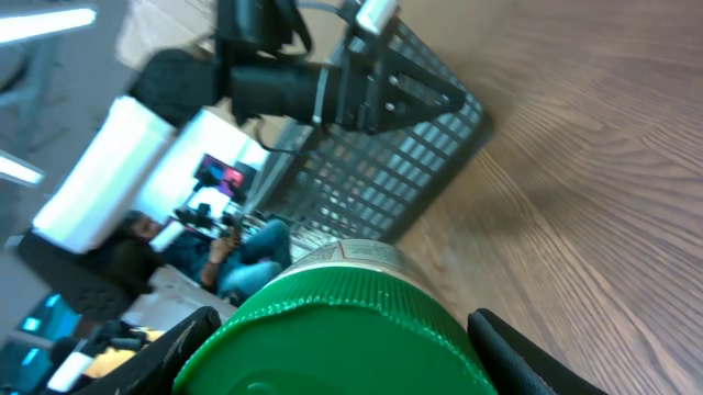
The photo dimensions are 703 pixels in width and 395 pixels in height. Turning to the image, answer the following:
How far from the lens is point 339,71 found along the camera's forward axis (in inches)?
13.00

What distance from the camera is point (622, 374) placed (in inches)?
11.48

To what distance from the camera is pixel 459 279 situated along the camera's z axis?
0.505m

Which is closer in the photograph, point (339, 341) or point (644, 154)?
point (339, 341)

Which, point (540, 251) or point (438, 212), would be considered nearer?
point (540, 251)

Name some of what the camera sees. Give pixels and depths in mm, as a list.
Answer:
- green cap (341, 330): 66 mm
- basket (375, 154): 585 mm

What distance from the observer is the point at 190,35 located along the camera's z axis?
685mm

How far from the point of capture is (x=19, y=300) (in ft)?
11.187

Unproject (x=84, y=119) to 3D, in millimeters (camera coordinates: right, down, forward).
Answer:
(-2593, -756, 3460)

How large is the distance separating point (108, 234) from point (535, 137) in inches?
22.60

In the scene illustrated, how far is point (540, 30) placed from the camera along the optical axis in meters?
0.649

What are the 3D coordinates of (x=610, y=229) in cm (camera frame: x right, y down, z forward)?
(26.6, 3.5, 35.9)

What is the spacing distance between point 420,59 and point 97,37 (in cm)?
372.4

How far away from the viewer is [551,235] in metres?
0.413

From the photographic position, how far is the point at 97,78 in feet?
10.860

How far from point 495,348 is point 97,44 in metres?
4.108

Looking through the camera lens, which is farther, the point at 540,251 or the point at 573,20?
the point at 573,20

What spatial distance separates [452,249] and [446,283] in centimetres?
5.6
